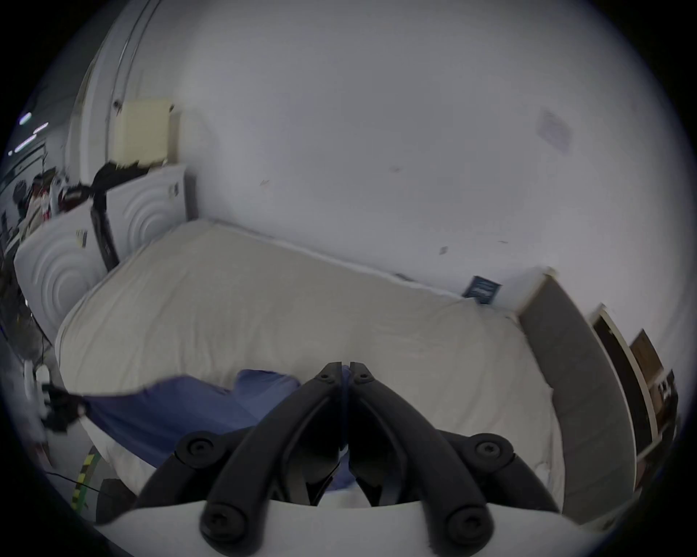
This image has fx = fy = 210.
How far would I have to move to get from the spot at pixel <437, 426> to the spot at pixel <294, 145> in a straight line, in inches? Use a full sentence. The distance of the spot at pixel <437, 426> from the spot at pixel <294, 145> is about 47.9 inches.
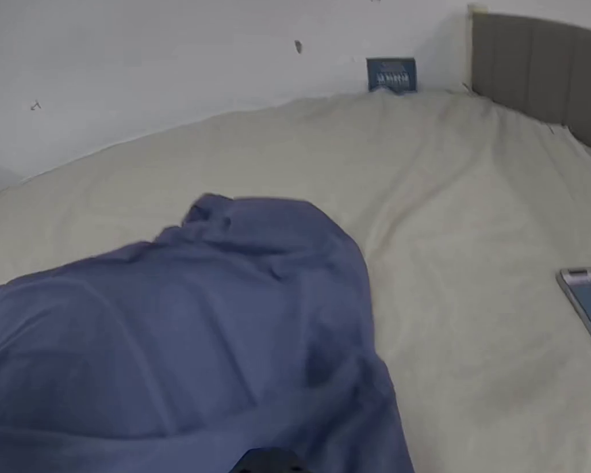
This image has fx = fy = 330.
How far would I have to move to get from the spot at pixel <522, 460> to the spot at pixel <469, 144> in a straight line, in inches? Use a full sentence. The distance of the spot at pixel <522, 460> from the spot at pixel <469, 144> is about 21.3 inches.
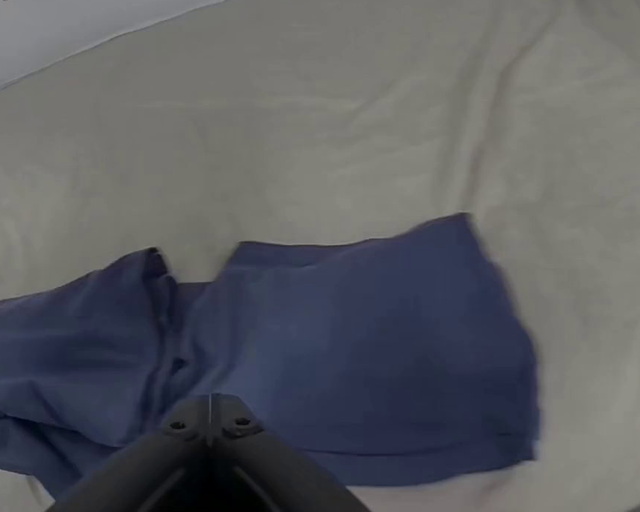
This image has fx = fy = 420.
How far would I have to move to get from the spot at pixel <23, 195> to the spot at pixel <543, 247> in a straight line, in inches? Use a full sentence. The distance of the spot at pixel <23, 195> from the spot at pixel <543, 247> is about 23.3 inches.
